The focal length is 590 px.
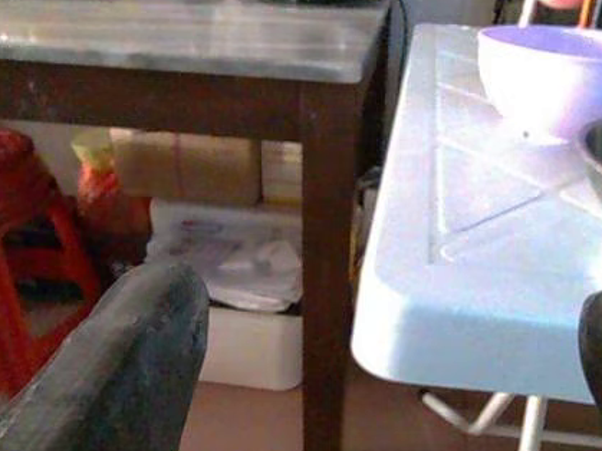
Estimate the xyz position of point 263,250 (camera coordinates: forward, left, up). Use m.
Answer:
(1.099, 0.066, -0.048)

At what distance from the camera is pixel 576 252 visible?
0.27 m

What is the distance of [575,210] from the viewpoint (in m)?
0.31

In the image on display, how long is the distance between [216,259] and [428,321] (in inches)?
34.92

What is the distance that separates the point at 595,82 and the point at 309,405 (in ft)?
2.15

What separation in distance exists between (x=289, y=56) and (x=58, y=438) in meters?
0.60

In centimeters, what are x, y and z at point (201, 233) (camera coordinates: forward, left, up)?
(117.5, 19.1, -1.7)

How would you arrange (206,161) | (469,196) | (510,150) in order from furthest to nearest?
1. (206,161)
2. (510,150)
3. (469,196)

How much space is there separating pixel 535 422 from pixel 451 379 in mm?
520

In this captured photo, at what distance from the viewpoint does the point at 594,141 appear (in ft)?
1.08

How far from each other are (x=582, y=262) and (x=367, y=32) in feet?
1.83

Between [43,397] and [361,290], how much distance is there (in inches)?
7.65

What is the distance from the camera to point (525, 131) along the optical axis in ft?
1.35

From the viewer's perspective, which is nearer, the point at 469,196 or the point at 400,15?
the point at 469,196

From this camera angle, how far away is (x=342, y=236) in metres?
0.72

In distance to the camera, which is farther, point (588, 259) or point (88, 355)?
point (588, 259)

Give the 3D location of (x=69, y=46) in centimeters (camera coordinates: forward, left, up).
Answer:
(63.9, 23.5, 18.3)

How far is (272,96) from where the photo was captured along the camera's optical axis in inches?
25.26

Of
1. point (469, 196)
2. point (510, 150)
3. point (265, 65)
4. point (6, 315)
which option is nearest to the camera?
point (469, 196)

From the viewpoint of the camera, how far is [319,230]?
28.42 inches

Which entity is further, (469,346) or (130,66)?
(130,66)

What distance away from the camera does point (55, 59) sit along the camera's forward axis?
64.6cm

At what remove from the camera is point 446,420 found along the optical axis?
98.7cm
